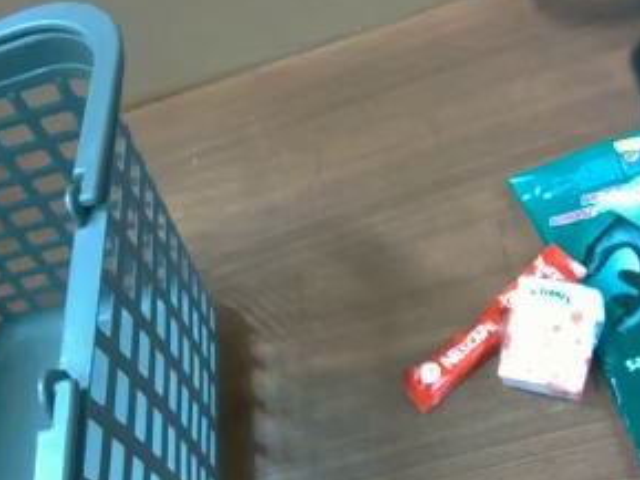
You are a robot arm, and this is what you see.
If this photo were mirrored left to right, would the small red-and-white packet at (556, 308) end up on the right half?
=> no
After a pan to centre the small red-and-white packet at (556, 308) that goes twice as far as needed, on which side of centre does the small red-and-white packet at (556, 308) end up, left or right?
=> left
